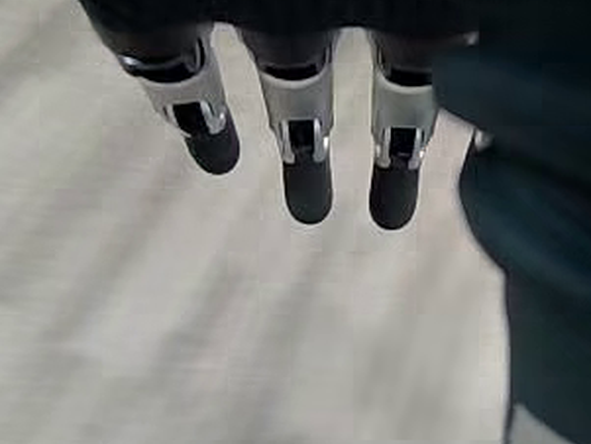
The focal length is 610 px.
So how far away from us is the surface at 515,336 in this picture? -> Somewhere near 8.4 centimetres.
How far do you reckon the surface at 319,24 is from the surface at 122,277? -> Somewhere around 64.5 centimetres.
Give the depth of the surface at 542,160 relative to the camera. -> It's 6.3 centimetres away.
